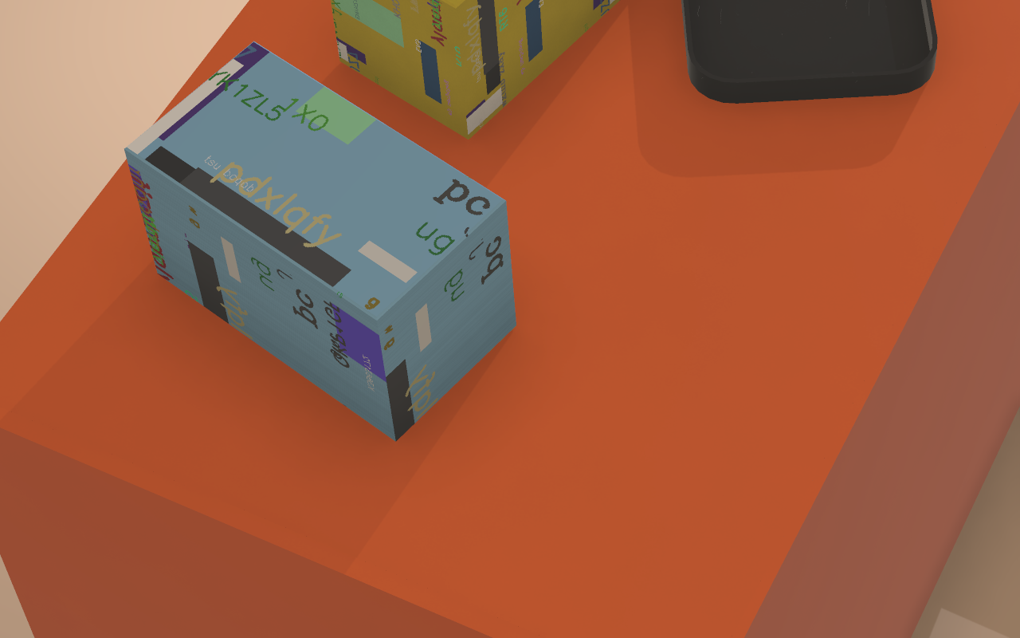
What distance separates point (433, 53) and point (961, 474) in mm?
404

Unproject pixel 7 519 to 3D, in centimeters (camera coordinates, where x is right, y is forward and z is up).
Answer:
(-20.0, 98.4, -8.0)

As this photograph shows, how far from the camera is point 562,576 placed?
2.852ft

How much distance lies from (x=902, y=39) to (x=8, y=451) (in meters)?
0.394

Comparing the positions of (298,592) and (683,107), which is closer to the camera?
(298,592)

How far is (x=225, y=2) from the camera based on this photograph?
156.2 centimetres

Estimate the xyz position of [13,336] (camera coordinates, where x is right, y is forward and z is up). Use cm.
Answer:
(-19.0, 94.6, -0.7)

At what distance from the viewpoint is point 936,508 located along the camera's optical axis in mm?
1183

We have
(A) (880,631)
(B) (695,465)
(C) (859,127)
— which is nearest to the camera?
(B) (695,465)

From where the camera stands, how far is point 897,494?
105.5 cm

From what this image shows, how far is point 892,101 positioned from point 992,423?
319 millimetres

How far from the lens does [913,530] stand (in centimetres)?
113.8

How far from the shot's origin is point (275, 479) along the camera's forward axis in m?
0.900

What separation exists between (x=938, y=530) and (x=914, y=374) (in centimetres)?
24.9

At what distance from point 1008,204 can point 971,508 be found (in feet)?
0.963

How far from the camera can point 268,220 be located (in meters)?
0.875

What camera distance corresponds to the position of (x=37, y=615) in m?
1.049

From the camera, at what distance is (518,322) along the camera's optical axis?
93.7 cm

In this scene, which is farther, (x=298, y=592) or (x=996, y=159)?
(x=996, y=159)

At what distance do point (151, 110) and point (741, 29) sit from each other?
584 mm

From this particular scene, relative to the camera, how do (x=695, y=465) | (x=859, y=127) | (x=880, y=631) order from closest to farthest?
(x=695, y=465), (x=859, y=127), (x=880, y=631)

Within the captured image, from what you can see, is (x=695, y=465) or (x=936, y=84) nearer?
(x=695, y=465)

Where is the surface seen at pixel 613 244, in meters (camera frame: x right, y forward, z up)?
(0.040, 0.958, 0.029)
